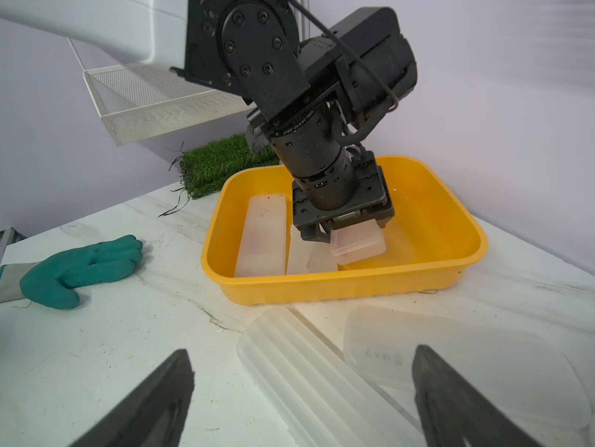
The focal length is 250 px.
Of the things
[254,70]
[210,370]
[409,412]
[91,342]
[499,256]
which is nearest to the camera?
[254,70]

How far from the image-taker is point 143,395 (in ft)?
0.238

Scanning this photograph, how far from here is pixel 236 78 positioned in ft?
0.559

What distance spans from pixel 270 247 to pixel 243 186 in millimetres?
138

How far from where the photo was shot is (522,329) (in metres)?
0.292

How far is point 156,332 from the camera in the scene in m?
0.322

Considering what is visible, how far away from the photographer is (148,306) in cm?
35.1

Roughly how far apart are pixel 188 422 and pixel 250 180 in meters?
0.337

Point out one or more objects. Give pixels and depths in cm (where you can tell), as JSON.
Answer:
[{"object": "frosted pencil case", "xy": [360, 244]}, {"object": "ribbed clear case", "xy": [293, 386]}, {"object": "yellow box", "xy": [331, 290], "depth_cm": 31.6}, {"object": "worktop", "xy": [100, 348], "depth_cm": 31.0}]

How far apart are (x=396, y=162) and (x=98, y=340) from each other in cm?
51.9

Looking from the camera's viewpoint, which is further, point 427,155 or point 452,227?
point 427,155

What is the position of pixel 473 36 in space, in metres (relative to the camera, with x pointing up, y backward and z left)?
(0.262, -0.370, -0.265)

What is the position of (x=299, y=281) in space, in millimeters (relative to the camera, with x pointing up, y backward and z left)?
(-63, -297, -3)

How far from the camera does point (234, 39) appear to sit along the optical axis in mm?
156

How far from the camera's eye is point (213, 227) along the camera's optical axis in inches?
13.57

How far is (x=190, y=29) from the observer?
0.151 meters

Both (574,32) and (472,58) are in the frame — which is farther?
(472,58)

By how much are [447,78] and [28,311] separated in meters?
0.726
